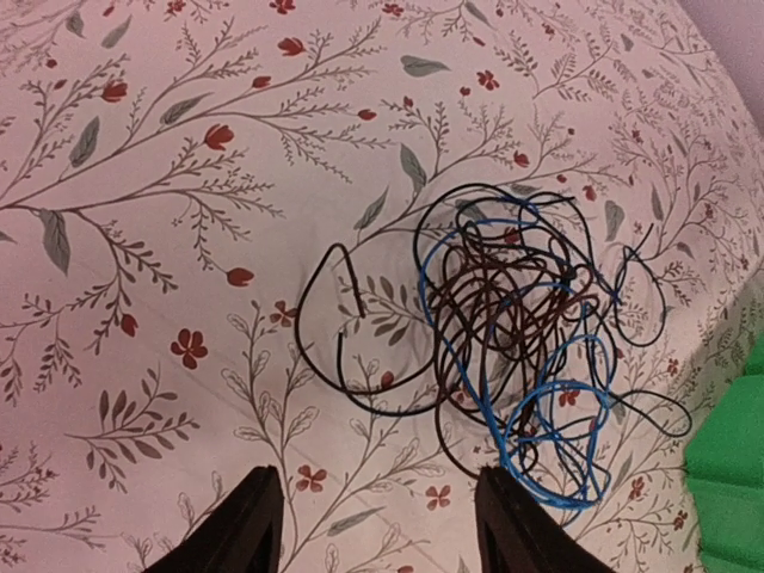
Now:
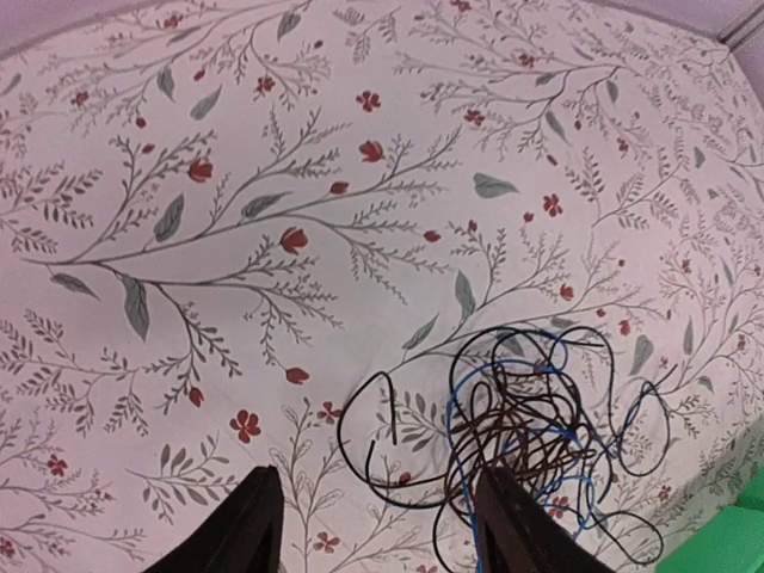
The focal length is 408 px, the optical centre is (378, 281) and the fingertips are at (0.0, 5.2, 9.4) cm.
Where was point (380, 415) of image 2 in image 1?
[343, 307]
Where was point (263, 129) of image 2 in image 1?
[176, 43]
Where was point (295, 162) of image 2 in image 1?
[212, 66]
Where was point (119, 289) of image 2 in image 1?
[37, 226]
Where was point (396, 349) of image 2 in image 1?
[348, 230]
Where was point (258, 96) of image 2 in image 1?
[169, 17]
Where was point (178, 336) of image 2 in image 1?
[102, 260]
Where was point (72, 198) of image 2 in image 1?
out of view
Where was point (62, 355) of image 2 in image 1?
out of view
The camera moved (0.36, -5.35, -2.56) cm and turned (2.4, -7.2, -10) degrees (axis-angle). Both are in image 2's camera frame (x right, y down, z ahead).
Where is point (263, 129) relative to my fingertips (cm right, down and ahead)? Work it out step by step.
Match in image 1: (176, 43)
Lens distortion: too large to triangulate
Estimated depth ≈ 23.6 cm
Right of the camera ≈ -7.2 cm
Down from the camera ≈ -9.5 cm
Offset = (right, down, depth) - fingertips = (-7.2, -9.5, 23.6) - (0.0, 5.2, 9.4) = (-7.2, -14.7, 14.2) cm
Between the fingers? no
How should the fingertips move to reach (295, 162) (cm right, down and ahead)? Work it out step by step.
Match in image 1: (212, 66)
Lens distortion: too large to triangulate
Estimated depth ≈ 23.5 cm
Right of the camera ≈ -5.0 cm
Down from the camera ≈ -7.1 cm
Offset = (right, down, depth) - fingertips = (-5.0, -7.1, 23.5) - (0.0, 5.2, 9.4) = (-5.0, -12.3, 14.1) cm
Between the fingers? no
